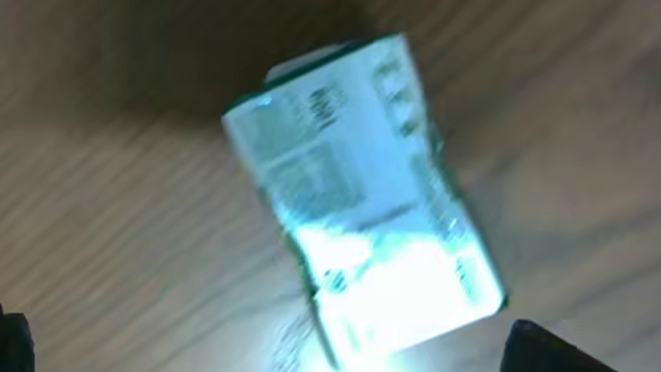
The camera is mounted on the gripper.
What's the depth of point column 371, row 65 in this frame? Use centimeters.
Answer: 14.1 cm
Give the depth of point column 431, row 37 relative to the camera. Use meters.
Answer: 0.173 m
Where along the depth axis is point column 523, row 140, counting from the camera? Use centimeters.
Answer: 17.9 cm
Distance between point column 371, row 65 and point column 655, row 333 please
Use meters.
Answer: 0.137 m
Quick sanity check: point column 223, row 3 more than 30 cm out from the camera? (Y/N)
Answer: N
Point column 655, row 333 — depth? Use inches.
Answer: 7.5 in
